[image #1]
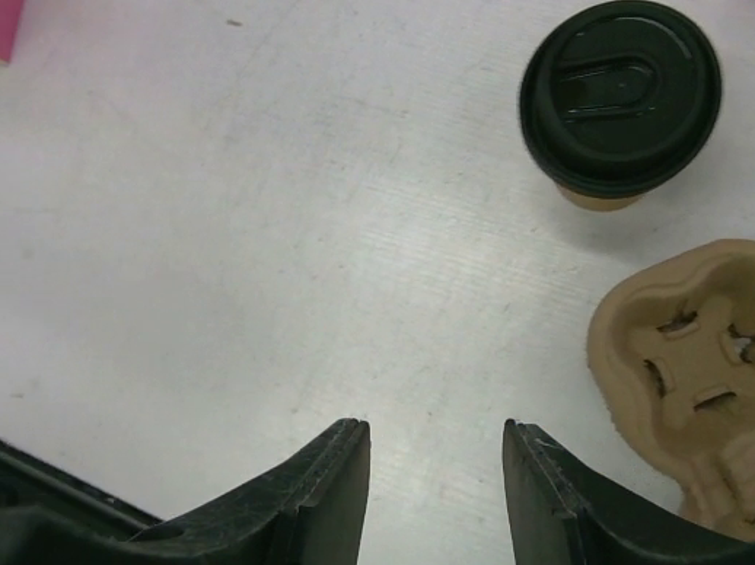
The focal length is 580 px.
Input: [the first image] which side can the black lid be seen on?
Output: Right
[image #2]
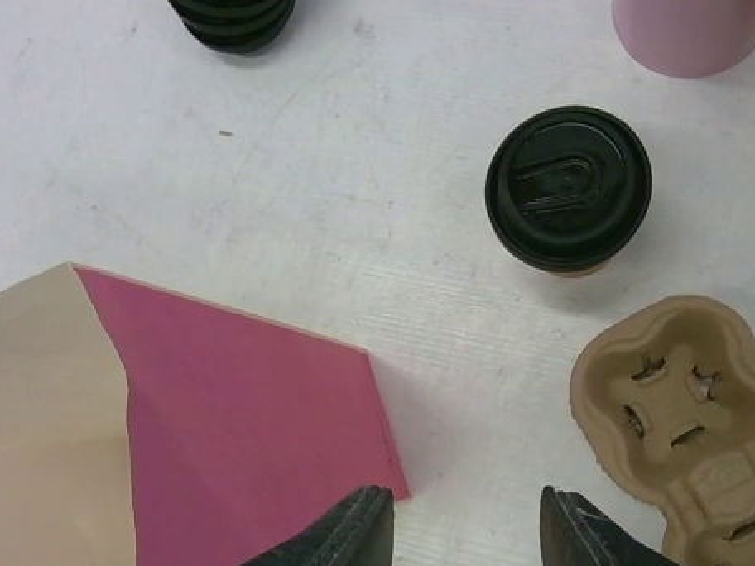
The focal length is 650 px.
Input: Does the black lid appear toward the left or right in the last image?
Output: Right
